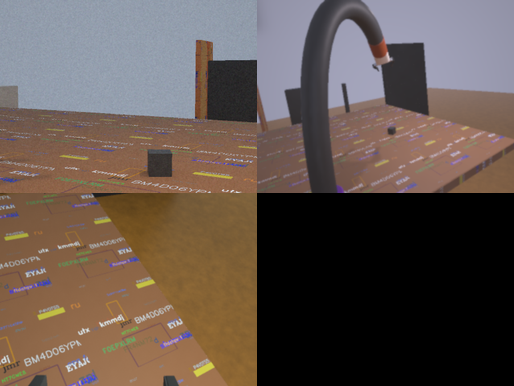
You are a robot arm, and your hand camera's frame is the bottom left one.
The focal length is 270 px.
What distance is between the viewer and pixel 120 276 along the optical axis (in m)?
0.617

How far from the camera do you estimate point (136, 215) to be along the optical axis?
1932mm

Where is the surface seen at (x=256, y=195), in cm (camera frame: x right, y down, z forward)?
(117.7, -86.2, 251.5)

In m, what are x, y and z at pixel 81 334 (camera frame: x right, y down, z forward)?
(-0.091, 0.087, 0.504)

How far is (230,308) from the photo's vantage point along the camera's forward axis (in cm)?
157.6

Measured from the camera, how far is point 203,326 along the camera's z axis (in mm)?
1454

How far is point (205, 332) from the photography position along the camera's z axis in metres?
1.429

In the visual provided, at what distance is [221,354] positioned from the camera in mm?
1367

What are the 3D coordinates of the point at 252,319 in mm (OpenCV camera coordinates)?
(727, 177, 1562)

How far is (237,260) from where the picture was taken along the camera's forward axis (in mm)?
1873

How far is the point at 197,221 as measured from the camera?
2.048m

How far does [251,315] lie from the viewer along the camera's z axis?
1581mm

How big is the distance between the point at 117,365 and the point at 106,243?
1.055 ft

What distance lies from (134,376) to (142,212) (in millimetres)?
1655
